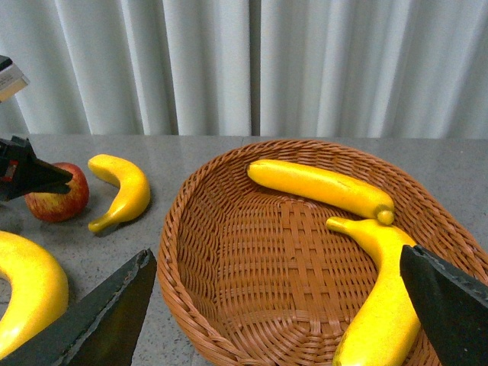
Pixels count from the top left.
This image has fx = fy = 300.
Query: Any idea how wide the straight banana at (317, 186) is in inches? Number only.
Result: 1.5
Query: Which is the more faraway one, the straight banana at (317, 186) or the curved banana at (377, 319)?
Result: straight banana
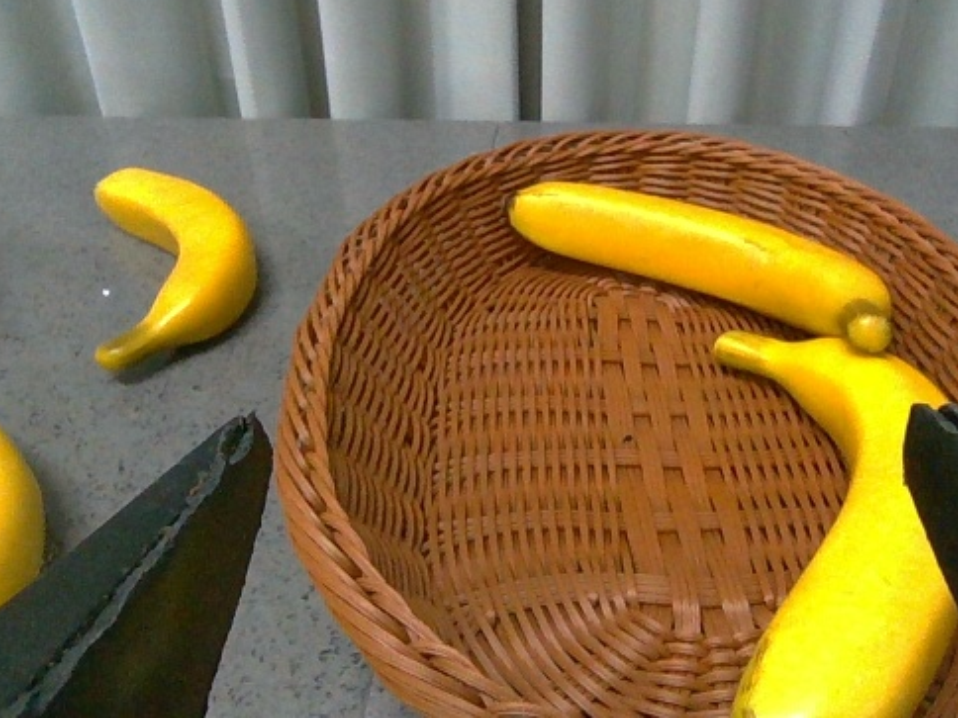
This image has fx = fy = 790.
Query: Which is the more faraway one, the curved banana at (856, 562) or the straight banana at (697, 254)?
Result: straight banana
